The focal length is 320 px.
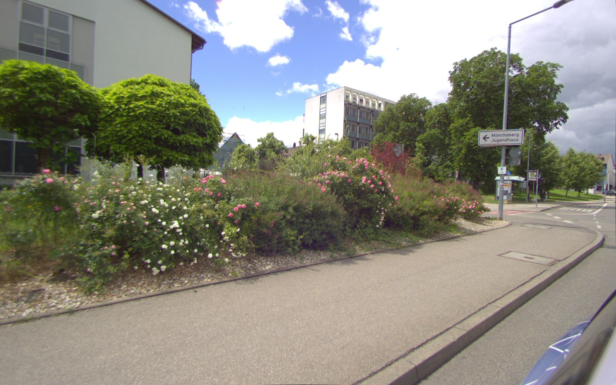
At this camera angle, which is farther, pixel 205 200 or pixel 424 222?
pixel 424 222

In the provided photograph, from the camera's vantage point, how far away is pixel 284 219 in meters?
5.77

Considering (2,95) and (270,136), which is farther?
(270,136)

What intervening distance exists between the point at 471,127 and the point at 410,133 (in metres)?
12.8

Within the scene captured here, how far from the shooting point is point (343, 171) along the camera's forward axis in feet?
22.9

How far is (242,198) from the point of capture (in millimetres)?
5270

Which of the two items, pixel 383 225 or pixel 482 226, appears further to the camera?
pixel 482 226

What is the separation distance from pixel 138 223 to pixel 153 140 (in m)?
5.09

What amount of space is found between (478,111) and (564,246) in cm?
3656

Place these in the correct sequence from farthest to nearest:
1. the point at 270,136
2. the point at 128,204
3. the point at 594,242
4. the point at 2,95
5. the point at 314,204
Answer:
1. the point at 270,136
2. the point at 594,242
3. the point at 2,95
4. the point at 314,204
5. the point at 128,204

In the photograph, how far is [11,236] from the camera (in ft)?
13.0

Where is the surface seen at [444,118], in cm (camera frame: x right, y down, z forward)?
(1852, -892, 4202)

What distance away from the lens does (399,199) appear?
801 cm

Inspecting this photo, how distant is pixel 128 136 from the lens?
27.0 ft

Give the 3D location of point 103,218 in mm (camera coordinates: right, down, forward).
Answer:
(-2602, 367, 4132)

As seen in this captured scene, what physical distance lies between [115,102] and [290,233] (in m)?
6.18

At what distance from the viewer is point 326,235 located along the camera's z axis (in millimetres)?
6265

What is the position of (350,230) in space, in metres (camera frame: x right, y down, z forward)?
(1.02, 0.88, 6.94)

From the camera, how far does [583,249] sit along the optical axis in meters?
7.76

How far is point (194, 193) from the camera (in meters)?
5.37

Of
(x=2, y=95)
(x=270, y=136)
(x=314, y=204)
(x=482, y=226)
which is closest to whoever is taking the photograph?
(x=314, y=204)

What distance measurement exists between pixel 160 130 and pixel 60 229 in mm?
4580

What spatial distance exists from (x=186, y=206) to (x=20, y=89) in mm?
7624
